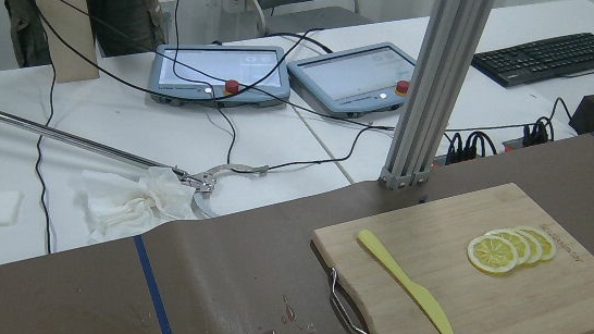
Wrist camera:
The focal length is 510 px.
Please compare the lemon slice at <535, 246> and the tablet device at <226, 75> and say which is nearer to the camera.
The lemon slice
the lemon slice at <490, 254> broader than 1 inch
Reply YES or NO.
YES
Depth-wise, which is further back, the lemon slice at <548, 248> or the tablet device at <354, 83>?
The tablet device
